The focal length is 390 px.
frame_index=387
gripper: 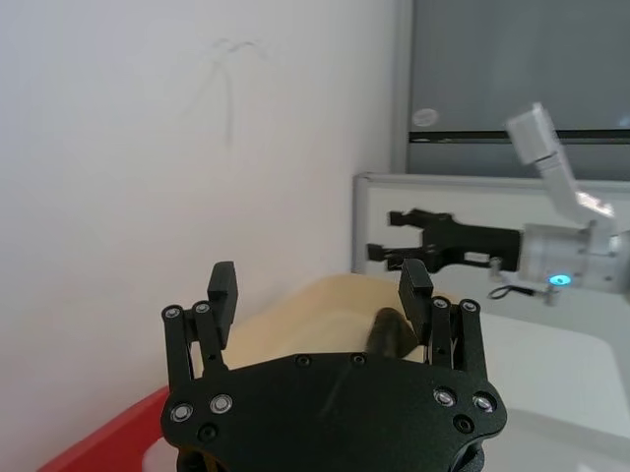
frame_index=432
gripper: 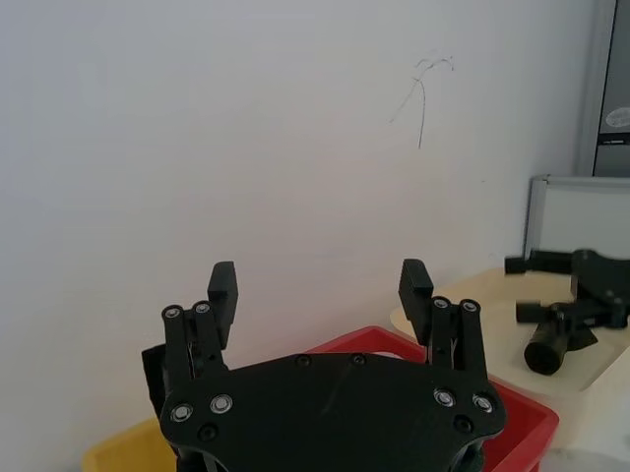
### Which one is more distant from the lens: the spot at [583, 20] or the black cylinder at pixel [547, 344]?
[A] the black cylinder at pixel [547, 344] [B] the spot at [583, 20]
B

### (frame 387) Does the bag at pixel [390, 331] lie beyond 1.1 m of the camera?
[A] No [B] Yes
A

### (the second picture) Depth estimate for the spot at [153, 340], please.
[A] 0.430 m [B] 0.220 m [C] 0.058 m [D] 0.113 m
A

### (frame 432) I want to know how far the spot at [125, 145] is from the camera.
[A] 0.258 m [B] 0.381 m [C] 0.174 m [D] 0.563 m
B

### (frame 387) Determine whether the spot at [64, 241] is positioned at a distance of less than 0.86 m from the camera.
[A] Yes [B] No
A

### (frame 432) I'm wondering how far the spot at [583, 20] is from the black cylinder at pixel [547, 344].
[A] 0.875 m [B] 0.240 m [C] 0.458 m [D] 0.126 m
A

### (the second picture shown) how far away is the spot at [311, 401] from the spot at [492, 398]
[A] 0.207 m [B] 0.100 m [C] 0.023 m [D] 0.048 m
D

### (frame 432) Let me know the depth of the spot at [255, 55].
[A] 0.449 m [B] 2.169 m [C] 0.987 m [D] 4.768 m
A

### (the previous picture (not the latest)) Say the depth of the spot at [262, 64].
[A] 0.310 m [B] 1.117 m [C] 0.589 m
C

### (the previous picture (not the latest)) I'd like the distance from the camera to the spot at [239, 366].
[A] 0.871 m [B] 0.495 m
B

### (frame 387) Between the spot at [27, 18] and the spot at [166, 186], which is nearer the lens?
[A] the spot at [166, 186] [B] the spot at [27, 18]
B

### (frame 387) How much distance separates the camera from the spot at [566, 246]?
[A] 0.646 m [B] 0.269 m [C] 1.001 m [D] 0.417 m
D

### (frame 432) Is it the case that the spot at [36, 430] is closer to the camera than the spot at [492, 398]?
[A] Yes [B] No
B

